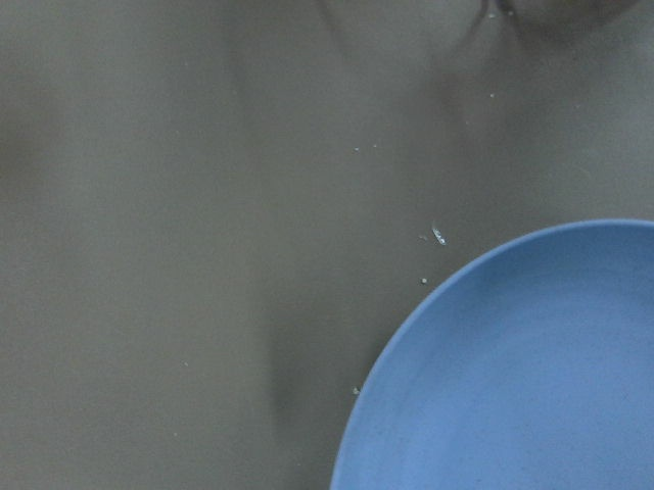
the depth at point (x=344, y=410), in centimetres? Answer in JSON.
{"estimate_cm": 19}
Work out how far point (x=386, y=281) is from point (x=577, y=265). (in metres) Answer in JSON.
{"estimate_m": 0.08}
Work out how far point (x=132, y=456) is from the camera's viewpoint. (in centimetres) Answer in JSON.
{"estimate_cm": 18}
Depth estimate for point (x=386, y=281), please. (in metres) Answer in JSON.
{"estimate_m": 0.20}
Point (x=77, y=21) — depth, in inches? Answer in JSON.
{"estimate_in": 8}
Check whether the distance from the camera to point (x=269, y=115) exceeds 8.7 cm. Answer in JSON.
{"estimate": true}
